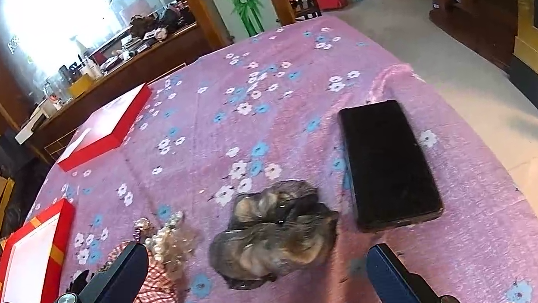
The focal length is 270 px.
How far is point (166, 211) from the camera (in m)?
0.313
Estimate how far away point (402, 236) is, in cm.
18.2
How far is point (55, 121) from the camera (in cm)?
94.7
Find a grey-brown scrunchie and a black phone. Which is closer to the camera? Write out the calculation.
Grey-brown scrunchie: at (272, 237), depth ≈ 16.0 cm
Black phone: at (388, 164), depth ≈ 22.4 cm
Compare the depths: 16.0 < 22.4
Closer: grey-brown scrunchie
